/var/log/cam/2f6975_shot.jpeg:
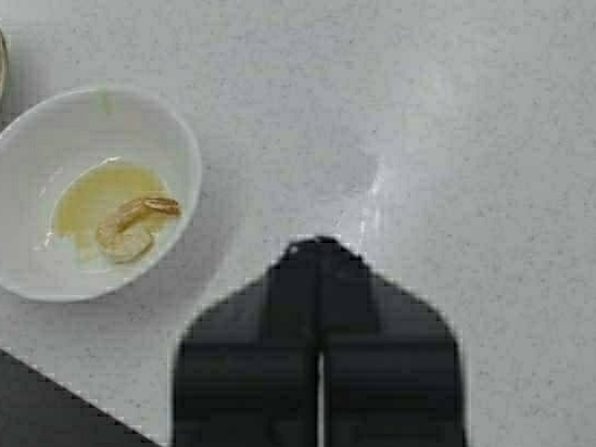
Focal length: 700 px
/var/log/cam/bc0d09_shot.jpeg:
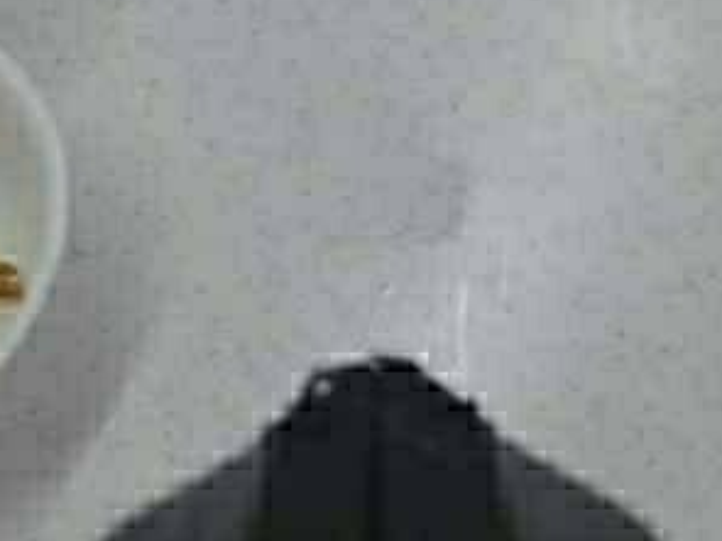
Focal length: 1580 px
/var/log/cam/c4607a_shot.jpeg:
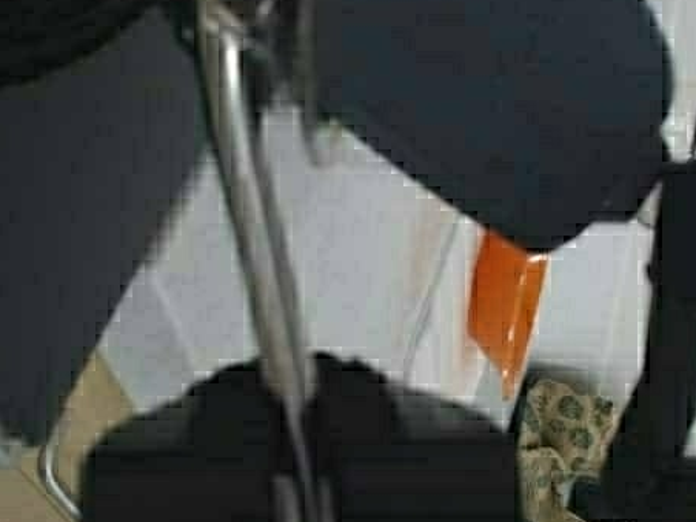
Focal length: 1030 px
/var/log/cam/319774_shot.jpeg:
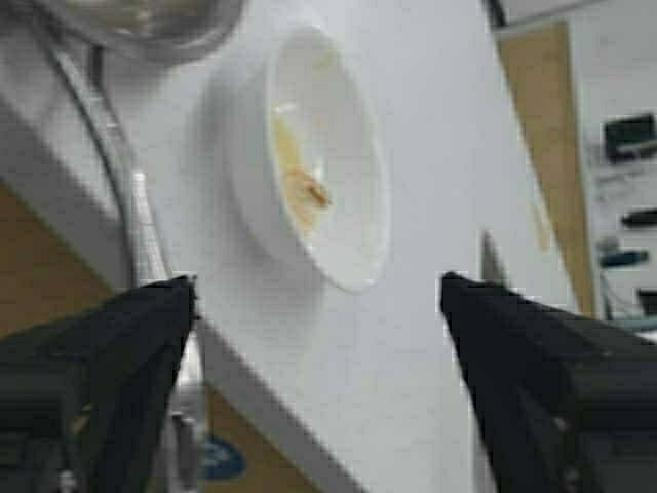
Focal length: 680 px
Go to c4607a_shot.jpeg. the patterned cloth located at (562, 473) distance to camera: 127.6 centimeters
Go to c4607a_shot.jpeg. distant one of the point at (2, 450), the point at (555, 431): the point at (555, 431)
